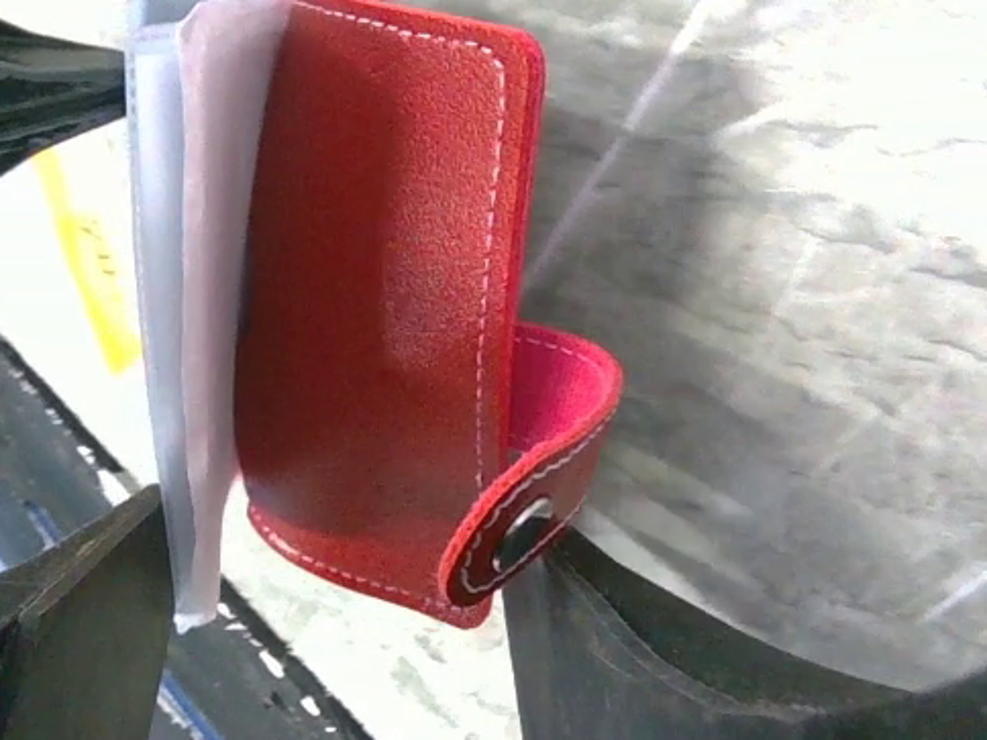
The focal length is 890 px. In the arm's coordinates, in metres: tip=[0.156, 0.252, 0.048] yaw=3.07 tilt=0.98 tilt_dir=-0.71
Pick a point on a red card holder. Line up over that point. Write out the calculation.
Red card holder: pixel (423, 408)
Spot straight below the gripper: (336, 506)
Gap right in the picture: about 0.019 m
Gap up in the picture: about 0.022 m
Picture right, in the arm's axes = (cos(yaw), sin(yaw)) = (cos(3.07), sin(3.07)) = (-0.997, 0.072)
Picture up, in the arm's axes = (-sin(yaw), cos(yaw)) = (-0.072, -0.997)
Move = gap right * picture right + gap up * picture up = 0.019 * (-0.997, 0.072) + 0.022 * (-0.072, -0.997) = (-0.021, -0.021) m
New position = tip + move = (0.156, 0.252) + (-0.021, -0.021) = (0.135, 0.231) m
Length of the move = sqrt((-0.021)^2 + (-0.021)^2) = 0.030 m
Lined up to begin with (within 0.02 m)? 0.030 >= 0.02, so no
